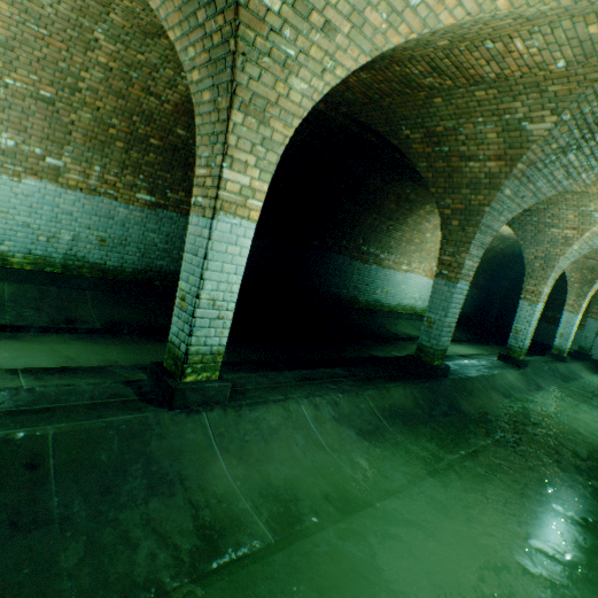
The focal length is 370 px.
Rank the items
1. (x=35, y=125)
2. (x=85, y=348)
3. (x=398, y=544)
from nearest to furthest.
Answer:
(x=398, y=544)
(x=85, y=348)
(x=35, y=125)

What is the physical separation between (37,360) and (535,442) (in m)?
7.73

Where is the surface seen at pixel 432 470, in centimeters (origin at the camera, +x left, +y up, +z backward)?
(-154, -198, -428)

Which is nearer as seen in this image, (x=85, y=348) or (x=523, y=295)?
(x=85, y=348)

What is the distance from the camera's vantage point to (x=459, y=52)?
428 centimetres

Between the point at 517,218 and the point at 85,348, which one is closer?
the point at 85,348

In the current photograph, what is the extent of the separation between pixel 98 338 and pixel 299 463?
4290 millimetres

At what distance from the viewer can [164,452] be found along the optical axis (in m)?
3.04

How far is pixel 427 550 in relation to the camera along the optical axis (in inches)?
123

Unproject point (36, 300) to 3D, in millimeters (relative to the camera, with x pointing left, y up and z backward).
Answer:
(4580, -17, -6342)

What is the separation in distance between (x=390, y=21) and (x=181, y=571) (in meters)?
4.39

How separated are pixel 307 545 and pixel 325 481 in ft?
2.24

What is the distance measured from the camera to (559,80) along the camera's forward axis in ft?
14.1

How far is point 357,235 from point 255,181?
29.4 ft

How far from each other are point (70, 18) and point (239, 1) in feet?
14.0

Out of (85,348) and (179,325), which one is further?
(85,348)

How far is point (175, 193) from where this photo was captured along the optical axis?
25.9 ft

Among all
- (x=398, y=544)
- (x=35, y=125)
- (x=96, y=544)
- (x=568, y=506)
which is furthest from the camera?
(x=35, y=125)

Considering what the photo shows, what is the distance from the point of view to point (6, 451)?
2450 mm

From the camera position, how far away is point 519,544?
11.5ft

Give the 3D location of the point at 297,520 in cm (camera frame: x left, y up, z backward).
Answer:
(1, -175, -292)

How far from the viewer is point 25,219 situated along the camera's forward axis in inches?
252

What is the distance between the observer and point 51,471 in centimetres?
251
